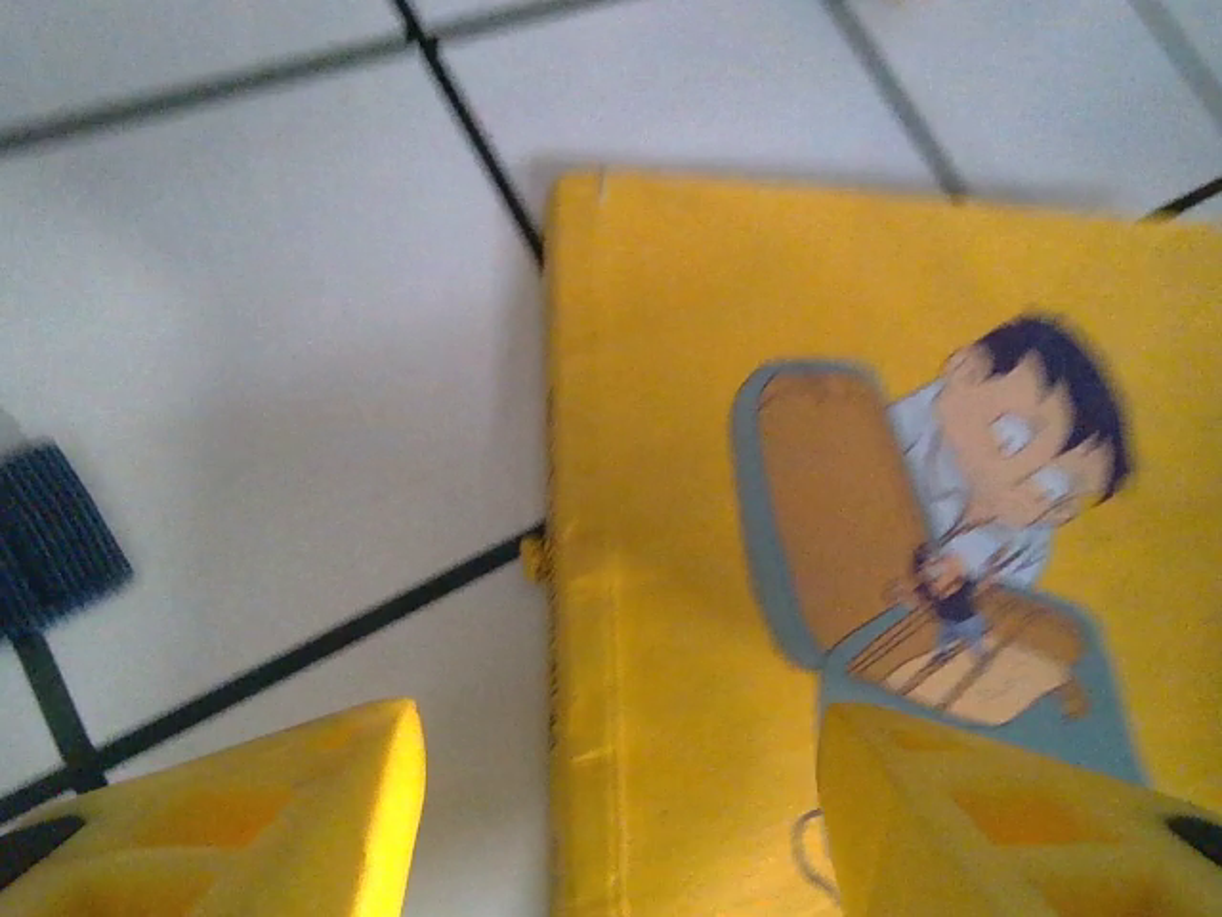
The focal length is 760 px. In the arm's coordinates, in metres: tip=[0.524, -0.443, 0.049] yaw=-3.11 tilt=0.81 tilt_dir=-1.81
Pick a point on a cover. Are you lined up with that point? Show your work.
Cover: pixel (821, 383)
Where the gripper would land if lowered vertically: (573, 732)
Gap right in the picture ≈ 0.048 m
Gap up in the picture ≈ 0.064 m
Picture right, in the arm's axes = (cos(yaw), sin(yaw)) = (cos(-3.11), sin(-3.11)) = (-1.000, -0.032)
Picture up, in the arm's axes = (-sin(yaw), cos(yaw)) = (0.032, -1.000)
Move = gap right × picture right + gap up × picture up = 0.048 × (-1.000, -0.032) + 0.064 × (0.032, -1.000) = (-0.046, -0.066) m
New position = tip + move = (0.524, -0.443) + (-0.046, -0.066) = (0.478, -0.509) m
Length of the move = √((-0.046)² + (-0.066)²) = 0.080 m
Lined up (within 0.02 m)? 0.080 ≥ 0.02, so no
